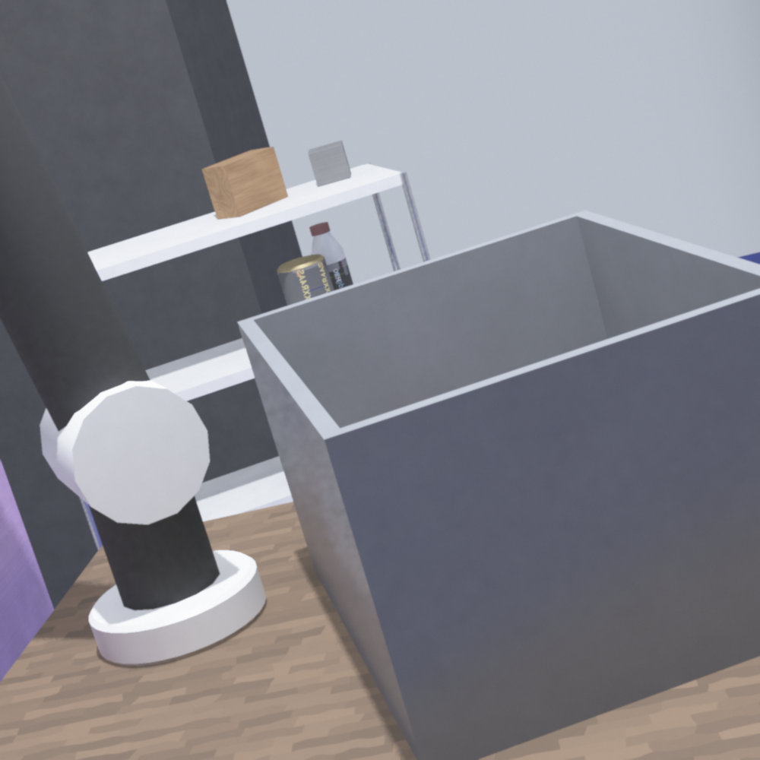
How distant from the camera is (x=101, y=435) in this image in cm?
122.5

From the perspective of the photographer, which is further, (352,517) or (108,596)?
(108,596)

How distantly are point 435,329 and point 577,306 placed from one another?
122mm

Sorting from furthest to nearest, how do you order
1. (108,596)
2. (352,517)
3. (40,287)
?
(108,596)
(40,287)
(352,517)

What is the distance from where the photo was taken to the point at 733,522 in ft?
3.259

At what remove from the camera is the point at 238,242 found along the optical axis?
319.2cm

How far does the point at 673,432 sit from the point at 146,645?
48.8cm

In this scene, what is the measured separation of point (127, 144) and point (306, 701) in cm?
218.2

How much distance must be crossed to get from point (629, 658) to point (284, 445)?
13.91 inches

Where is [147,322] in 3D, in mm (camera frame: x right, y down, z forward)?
(-460, -114, 3266)

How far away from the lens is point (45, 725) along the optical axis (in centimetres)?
121.8

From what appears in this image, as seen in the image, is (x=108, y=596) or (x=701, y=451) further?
(x=108, y=596)

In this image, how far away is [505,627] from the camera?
0.976 m

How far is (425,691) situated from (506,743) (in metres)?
0.062

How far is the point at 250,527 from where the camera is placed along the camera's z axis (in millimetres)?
1522

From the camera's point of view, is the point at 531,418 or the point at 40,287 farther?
the point at 40,287

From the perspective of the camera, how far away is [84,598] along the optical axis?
1.461 metres

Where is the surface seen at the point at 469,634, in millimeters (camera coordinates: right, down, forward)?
(53, 150, 972)

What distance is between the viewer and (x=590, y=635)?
38.93 inches

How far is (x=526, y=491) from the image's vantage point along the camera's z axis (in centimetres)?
96.2

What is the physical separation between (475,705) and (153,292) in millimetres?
2347

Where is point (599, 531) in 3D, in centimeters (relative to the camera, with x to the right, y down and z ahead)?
(13.0, 9.0, 97.6)

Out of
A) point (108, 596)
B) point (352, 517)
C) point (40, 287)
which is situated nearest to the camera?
point (352, 517)
